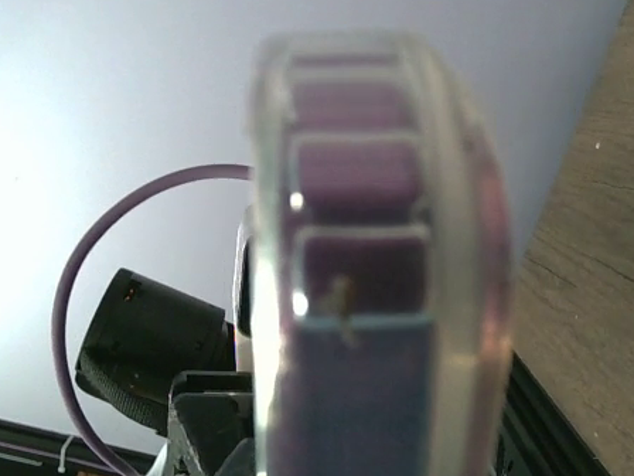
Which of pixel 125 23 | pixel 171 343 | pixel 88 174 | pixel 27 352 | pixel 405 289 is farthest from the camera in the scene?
pixel 27 352

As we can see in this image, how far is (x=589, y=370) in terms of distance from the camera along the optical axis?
0.420 metres

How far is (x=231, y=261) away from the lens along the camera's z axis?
63.8 centimetres

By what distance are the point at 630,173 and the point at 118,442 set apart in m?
0.675

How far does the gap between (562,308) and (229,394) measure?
1.273 feet

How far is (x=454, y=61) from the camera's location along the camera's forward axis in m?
0.594

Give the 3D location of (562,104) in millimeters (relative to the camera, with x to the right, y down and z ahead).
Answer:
(262, -142, 605)

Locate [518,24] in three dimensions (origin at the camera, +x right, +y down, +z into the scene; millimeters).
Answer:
(207, -218, 584)

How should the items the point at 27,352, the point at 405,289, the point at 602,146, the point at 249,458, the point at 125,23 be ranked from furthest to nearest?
1. the point at 27,352
2. the point at 125,23
3. the point at 602,146
4. the point at 249,458
5. the point at 405,289

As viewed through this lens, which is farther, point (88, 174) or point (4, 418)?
point (4, 418)

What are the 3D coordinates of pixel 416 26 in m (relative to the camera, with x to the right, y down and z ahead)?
(0.102, -0.217, 0.584)

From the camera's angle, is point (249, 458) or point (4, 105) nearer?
point (249, 458)

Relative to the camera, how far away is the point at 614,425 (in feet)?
1.229

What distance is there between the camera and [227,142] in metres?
0.609

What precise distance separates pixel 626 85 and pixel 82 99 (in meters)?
0.526

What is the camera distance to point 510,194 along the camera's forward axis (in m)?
0.631

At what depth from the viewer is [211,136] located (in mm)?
606

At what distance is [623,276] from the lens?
412 mm

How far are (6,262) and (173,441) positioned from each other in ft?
1.870

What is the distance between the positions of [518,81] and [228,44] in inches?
12.11

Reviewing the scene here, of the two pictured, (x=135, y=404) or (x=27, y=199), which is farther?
(x=27, y=199)

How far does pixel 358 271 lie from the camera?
45mm

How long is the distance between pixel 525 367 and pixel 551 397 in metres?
0.054
